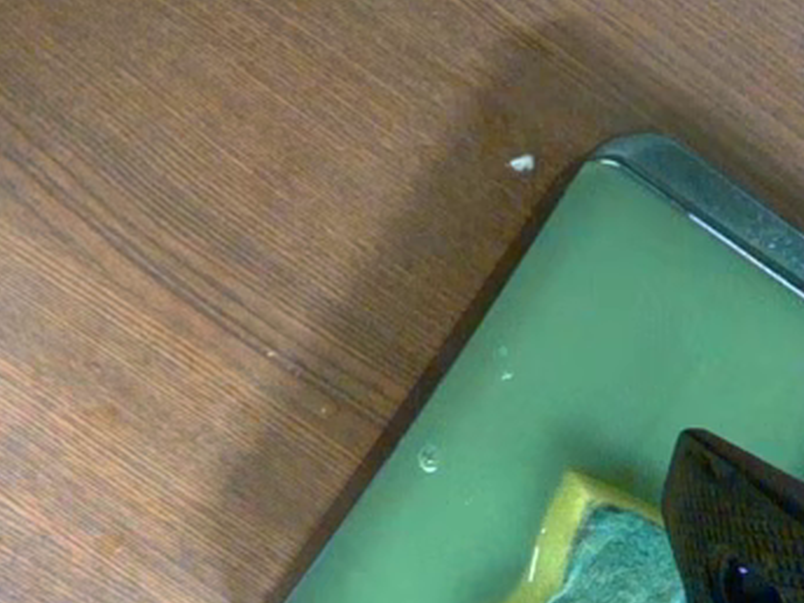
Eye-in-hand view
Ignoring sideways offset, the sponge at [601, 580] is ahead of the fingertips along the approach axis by 12.2 centimetres.
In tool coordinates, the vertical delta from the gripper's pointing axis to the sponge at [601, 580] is 17.7 centimetres down.
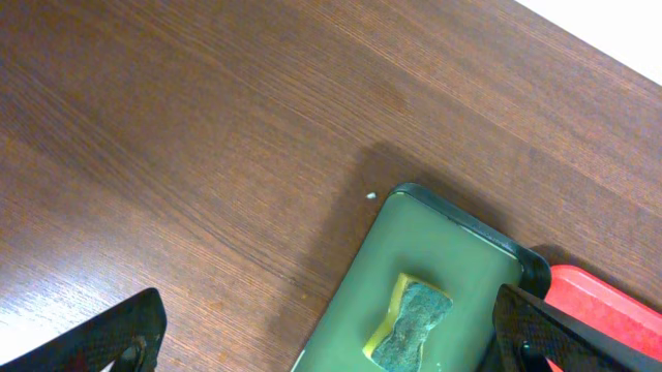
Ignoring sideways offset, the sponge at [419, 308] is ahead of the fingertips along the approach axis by 18.0 centimetres.
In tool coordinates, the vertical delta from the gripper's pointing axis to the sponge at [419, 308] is 18.7 centimetres down.
